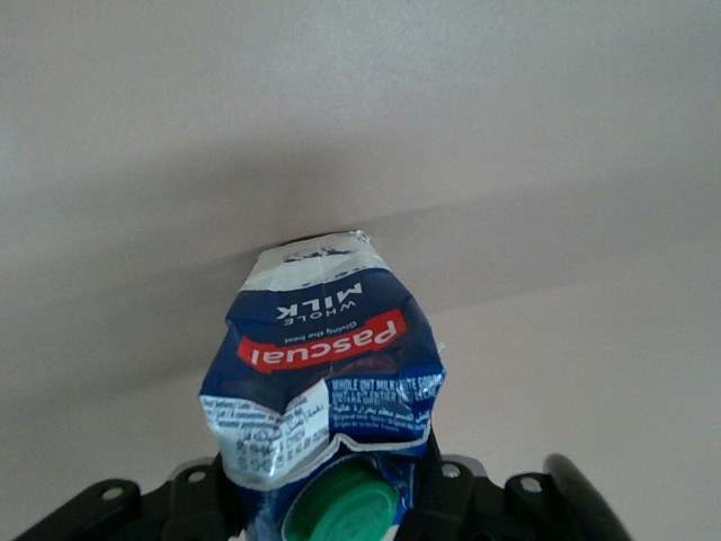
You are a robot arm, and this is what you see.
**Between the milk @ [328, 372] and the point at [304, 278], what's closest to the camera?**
The milk @ [328, 372]

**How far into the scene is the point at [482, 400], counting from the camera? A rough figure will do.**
Roughly 35 cm

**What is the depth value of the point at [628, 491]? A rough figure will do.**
Roughly 41 cm

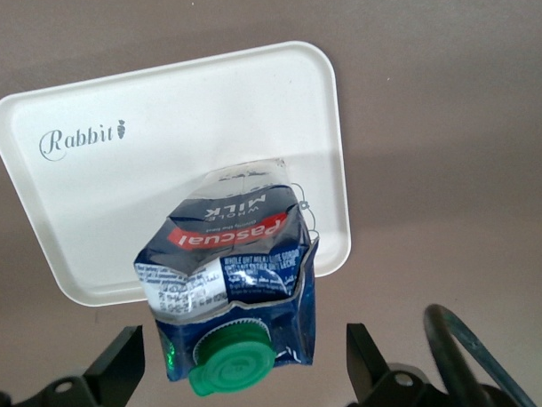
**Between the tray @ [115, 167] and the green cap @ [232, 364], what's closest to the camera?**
The green cap

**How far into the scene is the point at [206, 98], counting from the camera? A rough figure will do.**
Roughly 30 cm

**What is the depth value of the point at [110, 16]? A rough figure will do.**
Roughly 28 cm

